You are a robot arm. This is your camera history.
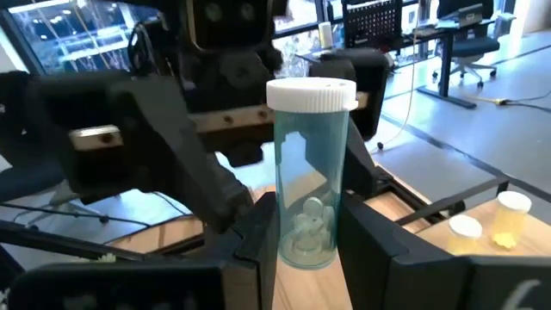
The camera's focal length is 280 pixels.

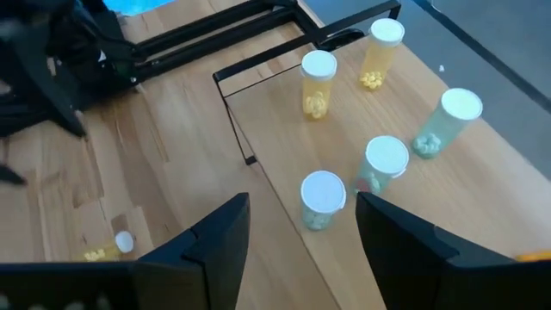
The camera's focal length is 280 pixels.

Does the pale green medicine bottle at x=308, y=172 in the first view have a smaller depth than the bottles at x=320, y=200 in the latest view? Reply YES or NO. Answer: YES
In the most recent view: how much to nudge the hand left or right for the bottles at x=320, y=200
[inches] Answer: right by 0.5 inches
